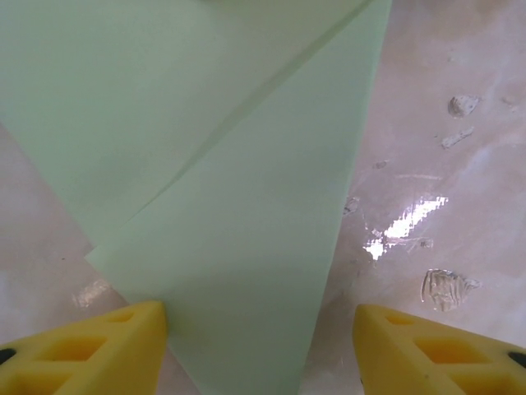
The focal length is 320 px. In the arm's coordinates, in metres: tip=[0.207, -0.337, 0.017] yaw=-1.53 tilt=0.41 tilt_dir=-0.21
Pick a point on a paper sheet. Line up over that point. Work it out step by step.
Paper sheet: pixel (233, 246)
Spot straight below the gripper: (258, 311)
Error right in the picture ≈ -0.008 m
Error up in the picture ≈ 0.020 m
Picture right, in the arm's axes = (cos(yaw), sin(yaw)) = (cos(-1.53), sin(-1.53)) = (0.041, -0.999)
Picture up, in the arm's axes = (-sin(yaw), cos(yaw)) = (0.999, 0.041)
Move = error right × picture right + error up × picture up = -0.008 × (0.041, -0.999) + 0.020 × (0.999, 0.041) = (0.020, 0.009) m
New position = tip + move = (0.207, -0.337) + (0.020, 0.009) = (0.227, -0.328) m
Distance to move = √(0.020² + 0.009²) = 0.022 m
Lined up before moving (within 0.02 m)? 0.022 ≥ 0.02, so no
